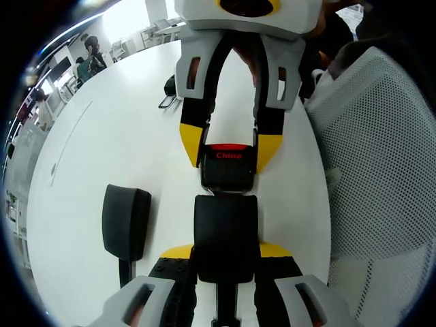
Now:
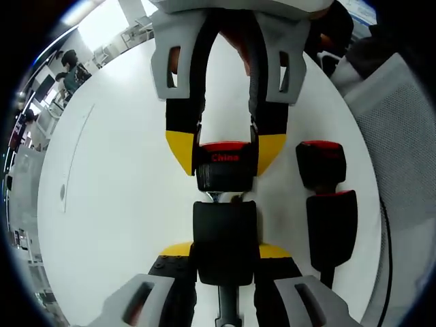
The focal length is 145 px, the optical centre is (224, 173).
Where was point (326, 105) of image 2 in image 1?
hidden
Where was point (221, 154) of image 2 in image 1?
moved
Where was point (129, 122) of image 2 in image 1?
[106, 121]
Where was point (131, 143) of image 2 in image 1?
[102, 137]
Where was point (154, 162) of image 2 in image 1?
[110, 153]
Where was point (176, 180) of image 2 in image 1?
[117, 168]
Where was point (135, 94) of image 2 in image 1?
[118, 98]
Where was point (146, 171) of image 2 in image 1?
[103, 159]
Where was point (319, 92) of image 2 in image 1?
hidden
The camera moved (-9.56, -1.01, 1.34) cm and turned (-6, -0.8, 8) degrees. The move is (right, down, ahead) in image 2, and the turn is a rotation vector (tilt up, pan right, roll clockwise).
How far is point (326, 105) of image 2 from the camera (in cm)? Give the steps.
In image 1: hidden, so can't triangulate
Depth by eye ≈ 16.2 cm
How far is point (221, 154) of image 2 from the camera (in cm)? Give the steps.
In image 1: it moved, so can't triangulate
Depth by eye ≈ 11.9 cm
